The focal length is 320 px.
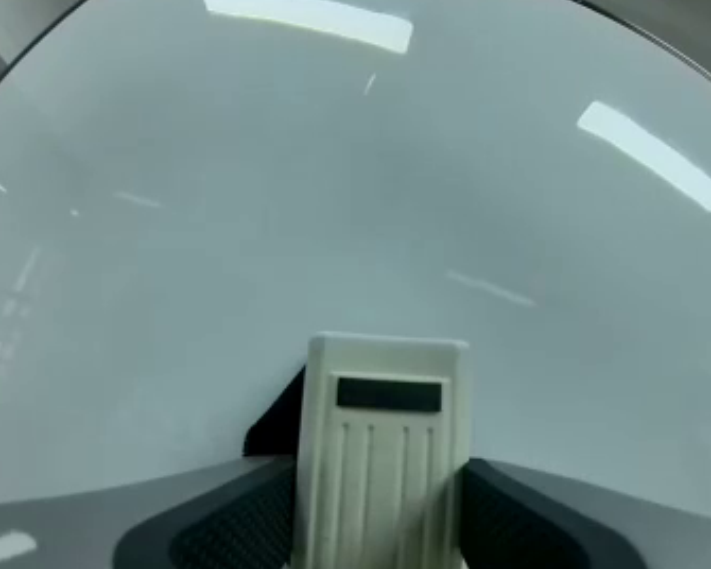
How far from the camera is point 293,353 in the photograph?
0.449 ft

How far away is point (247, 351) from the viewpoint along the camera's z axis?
13.7 cm

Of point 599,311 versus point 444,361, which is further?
point 599,311

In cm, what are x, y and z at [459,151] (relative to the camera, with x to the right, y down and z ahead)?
(6.2, -8.2, 18.3)

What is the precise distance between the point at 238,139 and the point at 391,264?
12.8cm

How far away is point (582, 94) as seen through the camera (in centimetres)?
21.3

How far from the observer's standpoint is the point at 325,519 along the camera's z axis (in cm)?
7.9

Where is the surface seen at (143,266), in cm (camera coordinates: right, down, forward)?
(-11.3, -1.1, 15.6)

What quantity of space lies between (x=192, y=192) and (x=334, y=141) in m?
0.088

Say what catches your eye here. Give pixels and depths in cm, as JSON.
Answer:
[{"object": "ribbed eraser", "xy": [376, 489], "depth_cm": 8.1}]

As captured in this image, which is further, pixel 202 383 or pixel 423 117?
pixel 423 117

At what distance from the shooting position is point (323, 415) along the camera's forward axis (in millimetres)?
91

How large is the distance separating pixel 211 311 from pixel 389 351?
93mm

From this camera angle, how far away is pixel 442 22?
0.812ft

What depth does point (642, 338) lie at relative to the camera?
137 millimetres

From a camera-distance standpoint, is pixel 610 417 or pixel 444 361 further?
pixel 610 417

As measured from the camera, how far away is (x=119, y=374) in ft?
0.439

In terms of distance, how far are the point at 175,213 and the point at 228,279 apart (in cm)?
5.8
